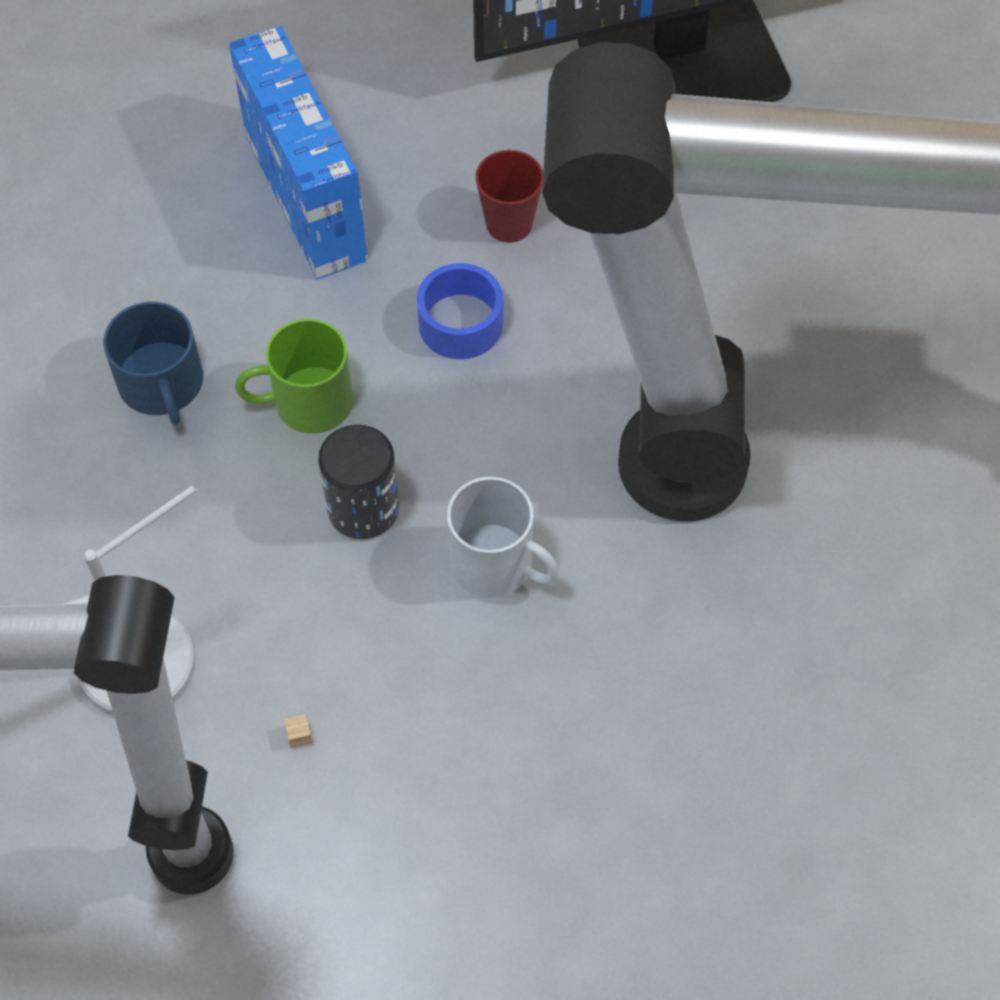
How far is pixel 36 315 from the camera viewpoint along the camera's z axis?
2005mm

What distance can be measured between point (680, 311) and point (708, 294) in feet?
1.35

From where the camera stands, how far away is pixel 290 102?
1943 millimetres

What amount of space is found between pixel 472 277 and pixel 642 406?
28.8 cm

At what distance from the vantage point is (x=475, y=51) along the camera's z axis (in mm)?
2047

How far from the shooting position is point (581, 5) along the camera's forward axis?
202.9 centimetres

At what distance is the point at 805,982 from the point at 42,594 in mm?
825

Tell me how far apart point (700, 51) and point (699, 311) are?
64.0 centimetres

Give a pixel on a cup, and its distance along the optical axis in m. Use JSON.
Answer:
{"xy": [509, 193], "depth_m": 2.055}

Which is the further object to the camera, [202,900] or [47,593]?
[47,593]

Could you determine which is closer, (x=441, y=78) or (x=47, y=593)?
(x=47, y=593)

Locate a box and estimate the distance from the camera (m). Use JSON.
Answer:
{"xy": [300, 152], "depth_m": 1.911}

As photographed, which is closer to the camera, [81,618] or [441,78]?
[81,618]

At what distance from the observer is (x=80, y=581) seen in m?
1.85

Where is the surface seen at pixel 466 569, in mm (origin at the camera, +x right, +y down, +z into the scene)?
(-33, 68, 1804)

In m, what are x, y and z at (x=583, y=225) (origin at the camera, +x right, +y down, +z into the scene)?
(0.067, -0.219, 1.475)

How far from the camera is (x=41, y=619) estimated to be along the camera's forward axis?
50.18 inches

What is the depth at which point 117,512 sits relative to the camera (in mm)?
1889

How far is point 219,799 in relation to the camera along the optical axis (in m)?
1.74
